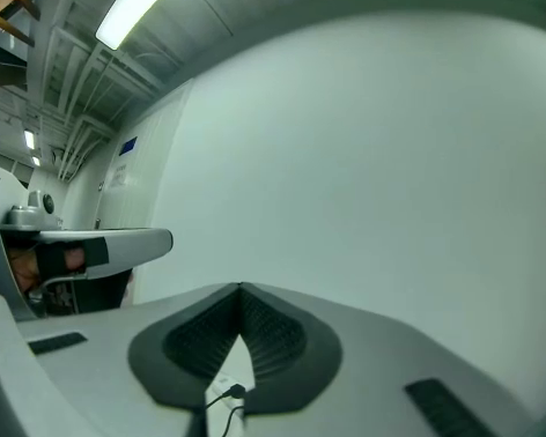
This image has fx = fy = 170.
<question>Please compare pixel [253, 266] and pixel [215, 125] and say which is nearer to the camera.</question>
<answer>pixel [253, 266]</answer>
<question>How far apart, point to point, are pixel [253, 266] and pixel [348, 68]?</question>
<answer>66.2 centimeters</answer>
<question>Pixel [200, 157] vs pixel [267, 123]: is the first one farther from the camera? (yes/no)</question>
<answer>yes</answer>
